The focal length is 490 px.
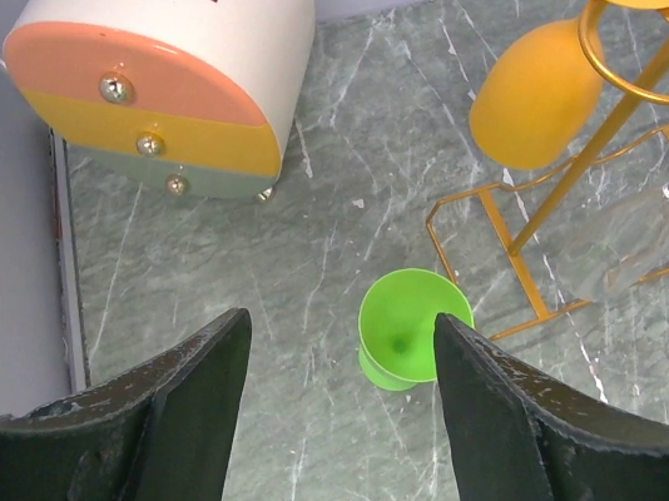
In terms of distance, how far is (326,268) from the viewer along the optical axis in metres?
0.54

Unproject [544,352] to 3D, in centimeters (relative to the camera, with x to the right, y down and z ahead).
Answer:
(21.9, 10.7, 50.4)

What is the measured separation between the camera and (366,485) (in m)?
0.47

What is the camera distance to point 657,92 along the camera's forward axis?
2.001 ft

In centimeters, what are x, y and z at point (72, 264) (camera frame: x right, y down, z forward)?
(-29.6, 1.6, 55.6)

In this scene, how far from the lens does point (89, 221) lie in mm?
569

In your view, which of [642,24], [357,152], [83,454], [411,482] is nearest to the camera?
[83,454]

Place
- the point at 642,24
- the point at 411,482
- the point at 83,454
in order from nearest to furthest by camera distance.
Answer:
the point at 83,454 < the point at 411,482 < the point at 642,24

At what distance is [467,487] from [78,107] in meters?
0.44

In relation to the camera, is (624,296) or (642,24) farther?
(642,24)

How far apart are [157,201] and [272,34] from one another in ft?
0.85

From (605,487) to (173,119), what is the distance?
1.362 ft

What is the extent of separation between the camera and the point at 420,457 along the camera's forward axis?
0.47 meters

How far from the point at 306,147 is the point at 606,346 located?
0.40 m

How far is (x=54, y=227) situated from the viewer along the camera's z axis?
0.59m

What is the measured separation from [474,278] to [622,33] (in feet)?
1.35

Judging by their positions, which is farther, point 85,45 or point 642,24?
point 642,24

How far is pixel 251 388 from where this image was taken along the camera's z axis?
500mm

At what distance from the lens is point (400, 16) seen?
66.1cm

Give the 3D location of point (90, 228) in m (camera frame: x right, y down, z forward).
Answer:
(-0.279, -0.025, 0.566)

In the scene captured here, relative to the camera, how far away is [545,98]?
31.9 cm

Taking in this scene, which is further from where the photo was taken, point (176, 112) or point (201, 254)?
point (201, 254)

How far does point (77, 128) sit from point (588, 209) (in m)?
0.54
